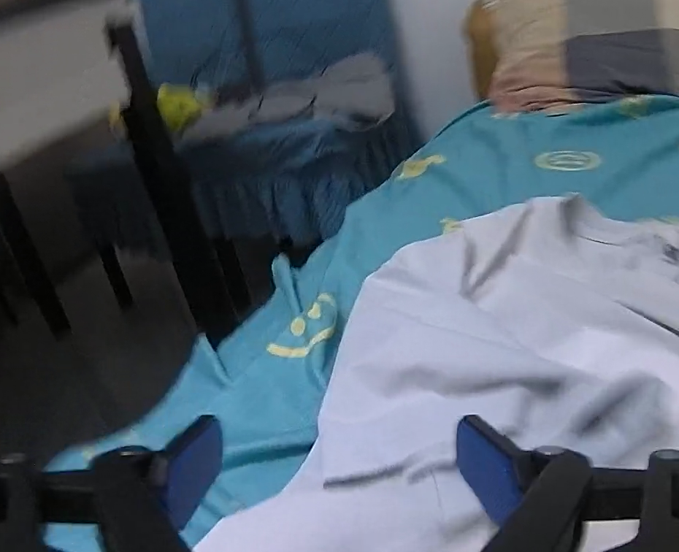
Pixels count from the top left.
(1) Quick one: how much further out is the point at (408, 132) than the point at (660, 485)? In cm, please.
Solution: About 115.1 cm further away.
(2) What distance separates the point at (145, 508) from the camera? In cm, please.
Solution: Around 7.1 cm.
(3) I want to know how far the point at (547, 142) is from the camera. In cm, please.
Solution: It's roughly 63.8 cm from the lens.
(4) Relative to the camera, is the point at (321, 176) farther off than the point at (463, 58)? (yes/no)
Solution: no
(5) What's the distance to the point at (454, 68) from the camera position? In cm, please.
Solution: Maybe 114.2 cm.
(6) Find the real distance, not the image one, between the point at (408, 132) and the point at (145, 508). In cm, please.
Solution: Close to 122.3 cm.
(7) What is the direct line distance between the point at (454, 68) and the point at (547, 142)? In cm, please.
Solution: Around 58.6 cm, point to point.
